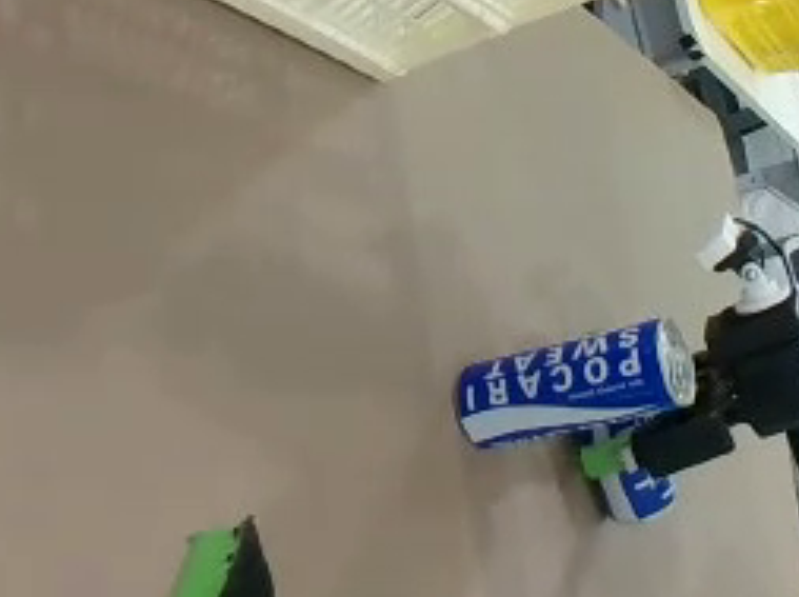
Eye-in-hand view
Query: I'd like to know the width of the can near 626,377. Answer in metres. Leave out the unit.
Result: 0.050
Query: Need to know how long the can near 626,377 is before moving on. Answer in metres. Leave out the unit.
Result: 0.138
Query: Give me the range from the camera to the can near 626,377. Answer in metres. Leave out the unit.
Result: 0.614
